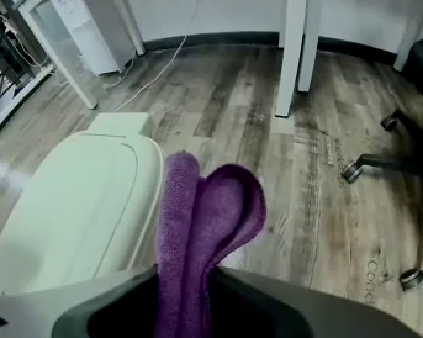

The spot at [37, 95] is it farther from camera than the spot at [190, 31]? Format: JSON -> {"answer": true}
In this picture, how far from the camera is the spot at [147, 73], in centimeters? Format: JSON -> {"answer_cm": 114.8}
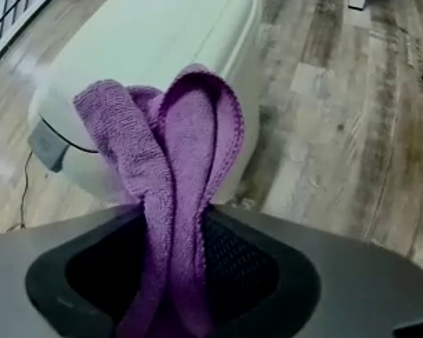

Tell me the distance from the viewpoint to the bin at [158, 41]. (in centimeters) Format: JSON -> {"answer_cm": 14.4}
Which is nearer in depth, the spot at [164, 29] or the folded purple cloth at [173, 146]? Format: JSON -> {"answer": "folded purple cloth at [173, 146]"}
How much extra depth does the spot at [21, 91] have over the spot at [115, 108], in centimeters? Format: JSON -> {"answer_cm": 80.5}
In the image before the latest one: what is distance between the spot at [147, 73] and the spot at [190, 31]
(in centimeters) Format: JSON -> {"answer_cm": 46.3}
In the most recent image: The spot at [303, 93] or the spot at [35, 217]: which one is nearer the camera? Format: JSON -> {"answer": "spot at [303, 93]"}
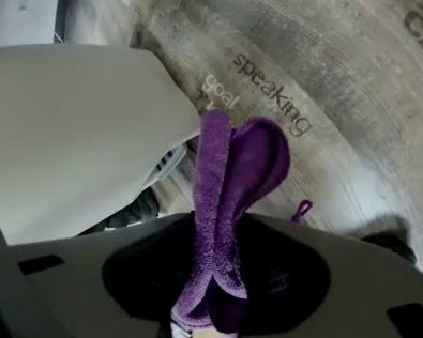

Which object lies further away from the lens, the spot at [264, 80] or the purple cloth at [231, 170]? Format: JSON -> {"answer": "spot at [264, 80]"}
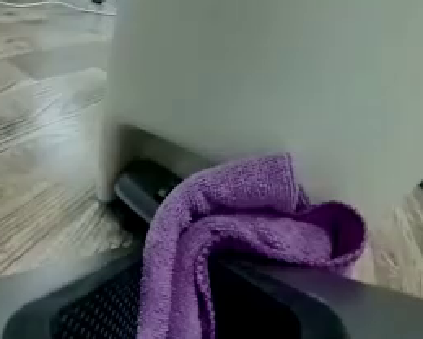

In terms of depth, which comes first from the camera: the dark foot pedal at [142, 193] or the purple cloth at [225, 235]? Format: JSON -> {"answer": "purple cloth"}
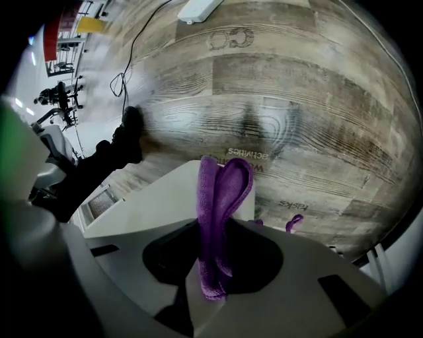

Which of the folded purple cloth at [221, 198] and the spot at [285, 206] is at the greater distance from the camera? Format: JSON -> {"answer": "spot at [285, 206]"}
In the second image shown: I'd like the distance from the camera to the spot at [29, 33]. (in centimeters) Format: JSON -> {"answer_cm": 118.0}
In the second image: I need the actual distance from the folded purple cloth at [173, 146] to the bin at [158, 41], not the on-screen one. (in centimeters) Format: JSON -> {"answer_cm": 10.3}
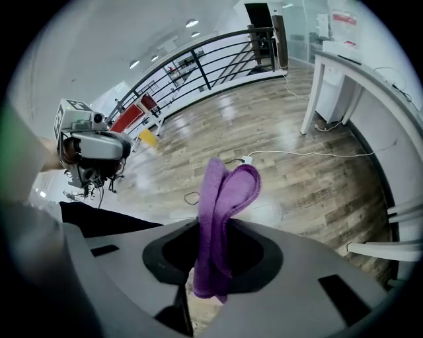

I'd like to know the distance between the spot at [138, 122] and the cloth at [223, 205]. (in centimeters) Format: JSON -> {"answer_cm": 317.5}
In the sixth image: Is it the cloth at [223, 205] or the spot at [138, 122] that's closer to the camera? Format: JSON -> {"answer": "cloth at [223, 205]"}
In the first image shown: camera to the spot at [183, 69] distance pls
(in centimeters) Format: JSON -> {"answer_cm": 109.5}
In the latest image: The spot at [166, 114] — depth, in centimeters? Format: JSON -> {"answer_cm": 202.3}
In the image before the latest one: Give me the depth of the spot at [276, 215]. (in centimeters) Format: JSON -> {"answer_cm": 29.0}
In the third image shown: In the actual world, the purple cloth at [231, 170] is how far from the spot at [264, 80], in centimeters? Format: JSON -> {"answer_cm": 12.0}
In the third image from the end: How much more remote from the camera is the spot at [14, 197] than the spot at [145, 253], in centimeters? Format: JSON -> {"answer_cm": 6.1}
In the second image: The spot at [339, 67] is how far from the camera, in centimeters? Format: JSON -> {"answer_cm": 50.9}
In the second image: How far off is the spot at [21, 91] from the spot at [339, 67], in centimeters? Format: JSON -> {"answer_cm": 158.5}
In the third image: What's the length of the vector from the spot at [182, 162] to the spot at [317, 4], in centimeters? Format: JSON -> {"answer_cm": 30.3}
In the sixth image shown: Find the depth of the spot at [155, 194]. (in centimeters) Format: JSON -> {"answer_cm": 112.7}
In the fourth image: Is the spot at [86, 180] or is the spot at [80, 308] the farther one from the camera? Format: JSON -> {"answer": "spot at [86, 180]"}
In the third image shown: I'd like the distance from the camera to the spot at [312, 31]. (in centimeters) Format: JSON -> {"answer_cm": 10.3}
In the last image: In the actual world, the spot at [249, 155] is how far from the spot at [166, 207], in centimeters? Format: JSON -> {"answer_cm": 99.6}
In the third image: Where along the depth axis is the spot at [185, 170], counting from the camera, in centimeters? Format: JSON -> {"answer_cm": 31.1}
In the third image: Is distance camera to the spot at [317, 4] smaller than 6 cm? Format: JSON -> {"answer": false}
